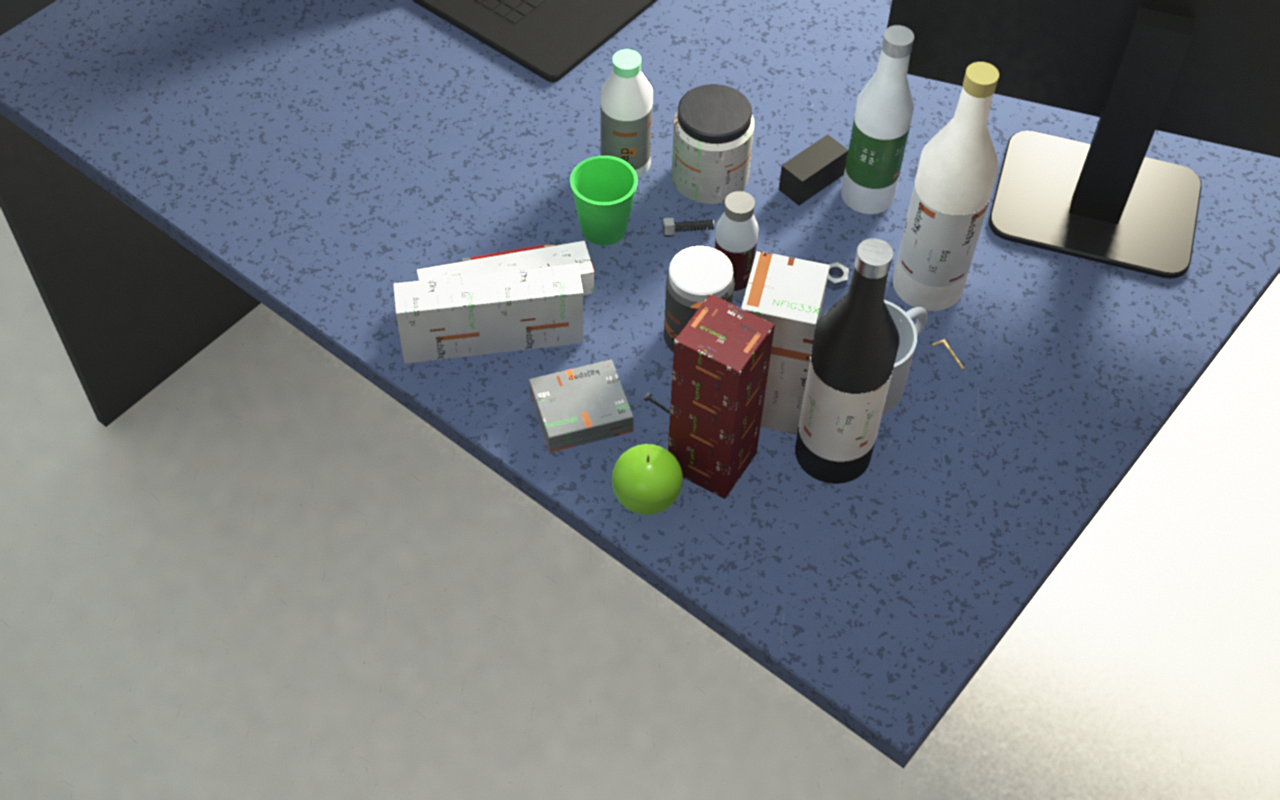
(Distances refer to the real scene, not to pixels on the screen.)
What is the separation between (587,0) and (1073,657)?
1.145 m

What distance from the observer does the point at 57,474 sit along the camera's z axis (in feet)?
7.898

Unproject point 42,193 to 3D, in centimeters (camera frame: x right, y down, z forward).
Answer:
(-79.1, -27.3, 208.8)

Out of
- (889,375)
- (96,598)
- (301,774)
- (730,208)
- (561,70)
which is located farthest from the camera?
(96,598)

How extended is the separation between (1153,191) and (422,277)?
0.818 m

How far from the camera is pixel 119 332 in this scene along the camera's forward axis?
2.364 m

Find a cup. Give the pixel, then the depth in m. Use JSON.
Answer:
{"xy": [603, 188], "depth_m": 1.720}

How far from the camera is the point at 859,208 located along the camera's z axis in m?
1.750

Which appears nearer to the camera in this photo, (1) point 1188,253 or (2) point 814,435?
(2) point 814,435

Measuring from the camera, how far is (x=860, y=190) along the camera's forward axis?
5.671ft

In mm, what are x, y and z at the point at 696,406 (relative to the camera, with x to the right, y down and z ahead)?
(52, 6, 1439)

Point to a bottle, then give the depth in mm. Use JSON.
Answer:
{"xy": [849, 374], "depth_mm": 1400}

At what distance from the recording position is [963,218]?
1557 millimetres

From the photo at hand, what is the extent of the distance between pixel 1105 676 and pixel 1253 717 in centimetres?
20.7

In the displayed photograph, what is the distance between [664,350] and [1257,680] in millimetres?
1138

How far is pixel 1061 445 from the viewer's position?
5.171 feet

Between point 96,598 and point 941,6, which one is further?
point 96,598

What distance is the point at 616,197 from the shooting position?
1.724 metres

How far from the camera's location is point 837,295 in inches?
66.30
